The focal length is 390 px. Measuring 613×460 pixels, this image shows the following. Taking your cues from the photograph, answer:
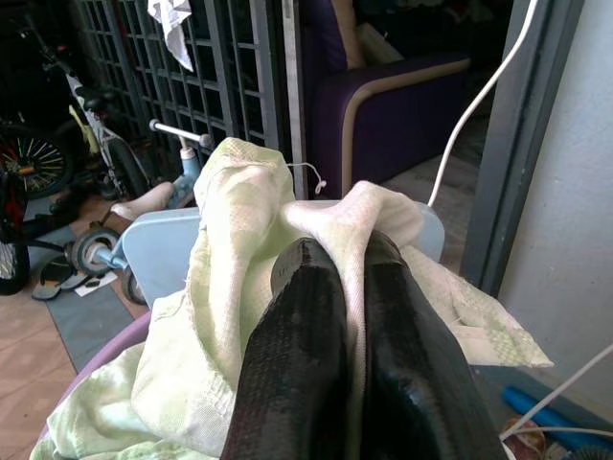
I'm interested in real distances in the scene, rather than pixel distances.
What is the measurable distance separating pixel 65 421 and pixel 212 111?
4.339 feet

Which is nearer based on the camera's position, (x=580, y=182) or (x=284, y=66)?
(x=580, y=182)

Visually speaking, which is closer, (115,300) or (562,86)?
(562,86)

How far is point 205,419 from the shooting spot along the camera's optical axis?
0.084 meters

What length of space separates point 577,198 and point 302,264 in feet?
2.581

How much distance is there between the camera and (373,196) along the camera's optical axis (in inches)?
3.42

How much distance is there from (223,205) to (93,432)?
25.1cm

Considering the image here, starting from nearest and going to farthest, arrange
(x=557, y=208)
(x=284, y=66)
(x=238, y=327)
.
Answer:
(x=238, y=327) → (x=557, y=208) → (x=284, y=66)

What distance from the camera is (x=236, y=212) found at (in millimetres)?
103

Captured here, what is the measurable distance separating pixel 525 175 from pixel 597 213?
0.133m

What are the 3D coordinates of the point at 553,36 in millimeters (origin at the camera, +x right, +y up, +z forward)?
(359, 272, 570)

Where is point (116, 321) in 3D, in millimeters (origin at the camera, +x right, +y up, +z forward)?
(-596, -306, 1209)

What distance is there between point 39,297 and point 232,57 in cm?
101.6

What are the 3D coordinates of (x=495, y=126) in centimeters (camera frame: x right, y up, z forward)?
(33.1, 17.1, 68.3)

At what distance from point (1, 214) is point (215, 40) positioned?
94.2 cm

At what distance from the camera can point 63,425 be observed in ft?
0.875

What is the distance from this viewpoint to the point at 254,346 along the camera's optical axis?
0.201 feet

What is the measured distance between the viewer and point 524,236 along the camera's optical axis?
0.787m

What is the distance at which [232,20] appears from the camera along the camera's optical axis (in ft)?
3.824

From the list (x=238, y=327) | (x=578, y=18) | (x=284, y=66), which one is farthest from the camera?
(x=284, y=66)

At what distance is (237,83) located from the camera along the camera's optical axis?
1285mm

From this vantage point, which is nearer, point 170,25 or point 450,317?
point 450,317

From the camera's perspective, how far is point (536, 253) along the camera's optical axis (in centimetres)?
78.4
